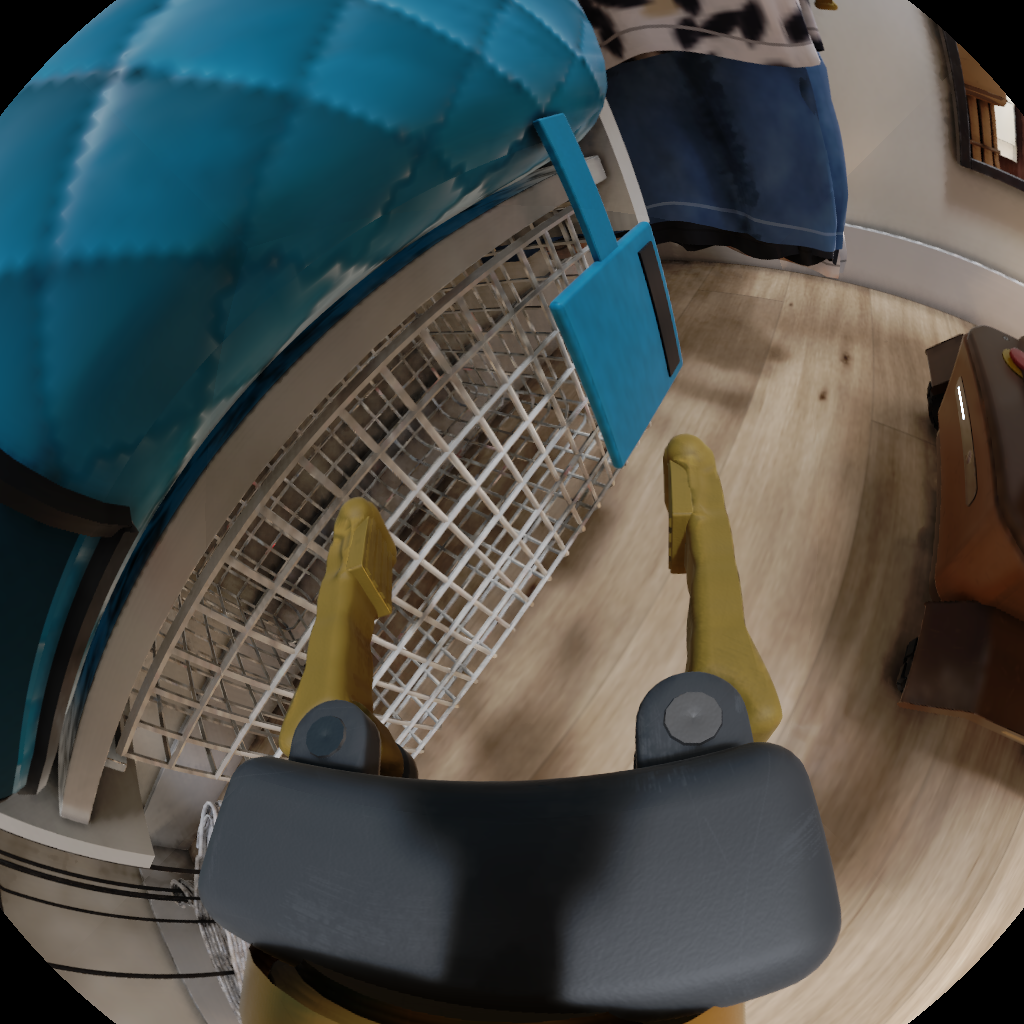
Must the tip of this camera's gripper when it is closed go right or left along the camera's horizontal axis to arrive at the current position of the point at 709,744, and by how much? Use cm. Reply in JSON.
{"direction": "right", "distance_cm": 2.6}

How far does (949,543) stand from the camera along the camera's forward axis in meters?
0.176

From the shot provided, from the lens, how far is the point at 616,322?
0.164m

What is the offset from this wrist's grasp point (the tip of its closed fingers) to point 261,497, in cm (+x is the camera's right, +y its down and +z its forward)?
(-10.6, -0.1, 0.3)

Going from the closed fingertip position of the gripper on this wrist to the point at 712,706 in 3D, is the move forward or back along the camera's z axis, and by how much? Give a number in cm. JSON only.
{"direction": "back", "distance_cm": 8.7}

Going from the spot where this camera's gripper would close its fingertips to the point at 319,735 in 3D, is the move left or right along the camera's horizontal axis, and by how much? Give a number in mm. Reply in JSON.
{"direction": "left", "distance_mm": 39}

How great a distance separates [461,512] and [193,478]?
0.463 meters

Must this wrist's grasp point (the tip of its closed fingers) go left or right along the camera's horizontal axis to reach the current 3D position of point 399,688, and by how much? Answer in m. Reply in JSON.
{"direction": "left", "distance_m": 0.079}

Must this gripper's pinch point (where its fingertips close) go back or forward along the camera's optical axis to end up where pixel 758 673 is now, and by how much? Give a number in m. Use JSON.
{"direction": "back", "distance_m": 0.083}

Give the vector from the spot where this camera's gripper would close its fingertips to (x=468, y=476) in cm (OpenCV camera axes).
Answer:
(-2.7, -1.6, 8.7)

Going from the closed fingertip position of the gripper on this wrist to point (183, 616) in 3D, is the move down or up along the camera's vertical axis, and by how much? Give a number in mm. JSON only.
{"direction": "down", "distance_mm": 50}

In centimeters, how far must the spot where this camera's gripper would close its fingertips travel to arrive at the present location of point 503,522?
12.6

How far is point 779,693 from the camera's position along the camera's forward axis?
274mm

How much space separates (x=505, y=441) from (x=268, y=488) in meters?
0.356

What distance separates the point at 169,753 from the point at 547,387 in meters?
0.330

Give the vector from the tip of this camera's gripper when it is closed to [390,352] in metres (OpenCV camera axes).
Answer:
(-0.057, -0.067, 0.024)

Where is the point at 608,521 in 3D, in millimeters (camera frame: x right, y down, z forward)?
(116, 11, 459)

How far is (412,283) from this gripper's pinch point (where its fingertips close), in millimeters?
100

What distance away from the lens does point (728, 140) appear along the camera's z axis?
0.605ft

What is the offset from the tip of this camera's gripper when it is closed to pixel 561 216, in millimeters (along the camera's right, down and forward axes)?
(29, -182, 60)
